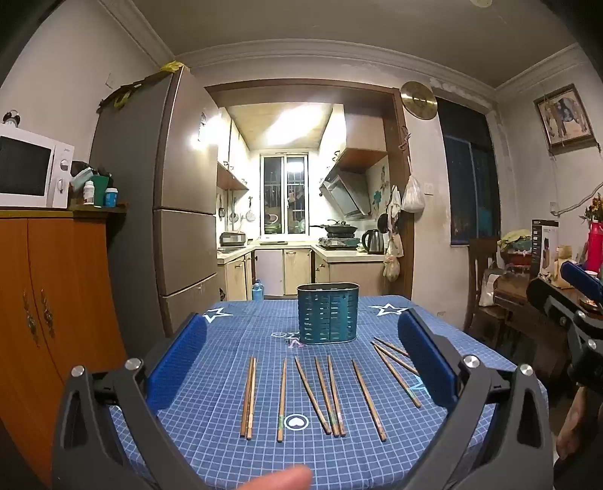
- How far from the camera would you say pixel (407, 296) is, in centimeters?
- Around 157.0 cm.
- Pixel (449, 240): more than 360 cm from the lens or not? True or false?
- False.
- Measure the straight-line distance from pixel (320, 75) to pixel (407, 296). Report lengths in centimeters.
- Around 180.5 cm.
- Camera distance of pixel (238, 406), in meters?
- Around 0.307 m.
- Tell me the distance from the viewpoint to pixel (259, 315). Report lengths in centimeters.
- Around 75.2 cm.
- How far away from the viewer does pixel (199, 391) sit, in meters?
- Around 0.330 m.
